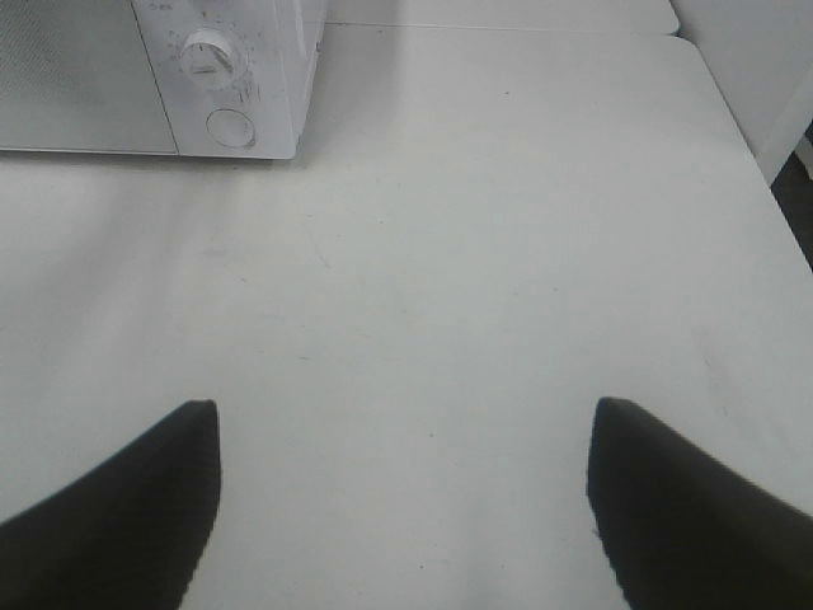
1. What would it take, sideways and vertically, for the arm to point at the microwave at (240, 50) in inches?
4.2 left / 2.5 up
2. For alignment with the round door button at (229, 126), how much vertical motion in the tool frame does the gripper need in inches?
0.3 up
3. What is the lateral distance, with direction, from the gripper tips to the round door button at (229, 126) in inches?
5.0 left
